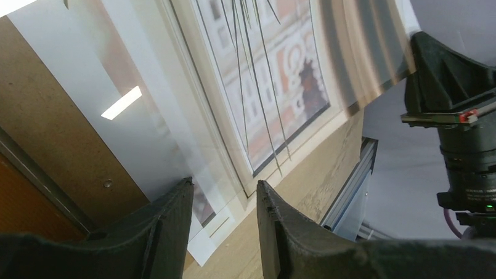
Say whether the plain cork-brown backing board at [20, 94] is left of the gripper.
Yes.
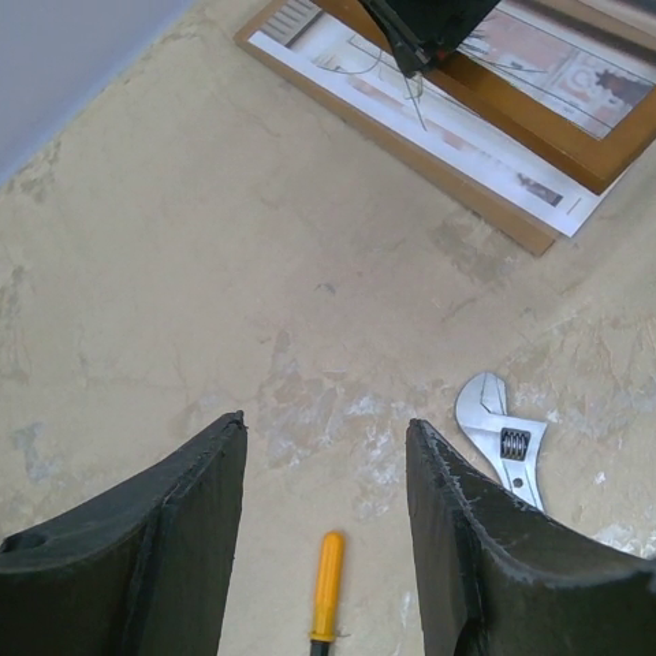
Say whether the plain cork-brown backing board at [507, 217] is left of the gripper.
No.
